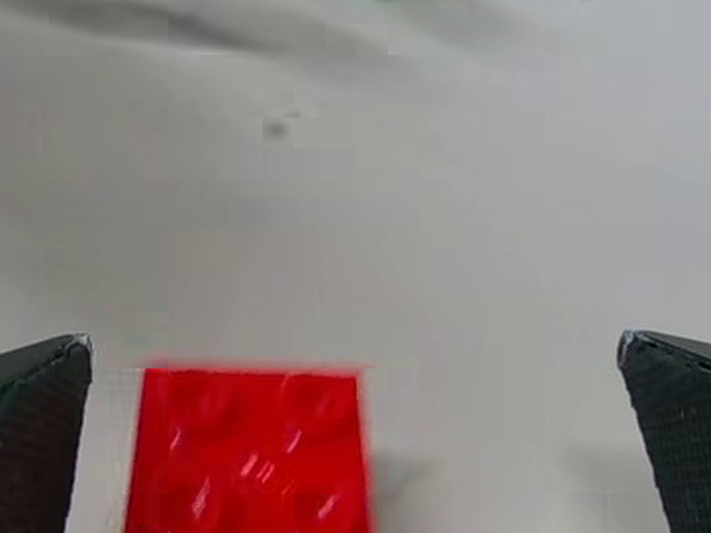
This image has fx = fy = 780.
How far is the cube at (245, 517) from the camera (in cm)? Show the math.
Actual size ≈ 3.2 cm
Opposite edges: (126, 517), (375, 517)
Size in the image = 375 - 126 = 249 px
Depth = focal length · actual size / size in the image = 780 · 3.2 / 249 = 10.0 cm
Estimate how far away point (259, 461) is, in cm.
10.3
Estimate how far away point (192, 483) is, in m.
0.10
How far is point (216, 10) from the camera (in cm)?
23.3
